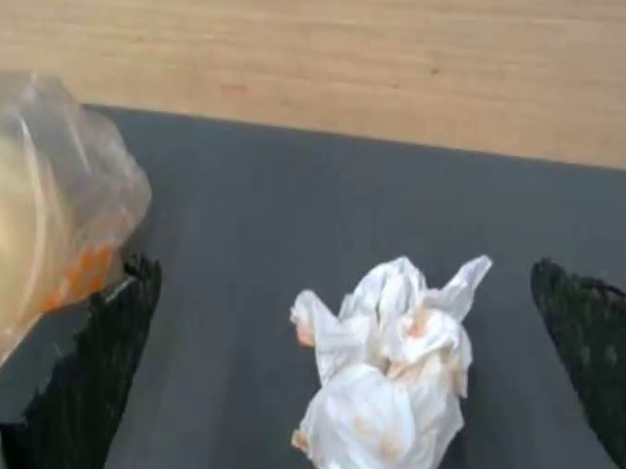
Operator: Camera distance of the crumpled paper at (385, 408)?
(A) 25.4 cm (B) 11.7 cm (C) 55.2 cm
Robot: (B)
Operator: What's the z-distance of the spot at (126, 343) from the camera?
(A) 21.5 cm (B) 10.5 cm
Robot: (B)
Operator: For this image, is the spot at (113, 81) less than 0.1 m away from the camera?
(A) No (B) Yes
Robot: (A)
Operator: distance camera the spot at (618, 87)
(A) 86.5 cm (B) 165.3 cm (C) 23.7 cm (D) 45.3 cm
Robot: (C)
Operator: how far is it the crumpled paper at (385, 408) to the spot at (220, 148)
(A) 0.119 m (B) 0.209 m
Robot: (A)
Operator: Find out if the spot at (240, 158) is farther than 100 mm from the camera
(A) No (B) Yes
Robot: (B)
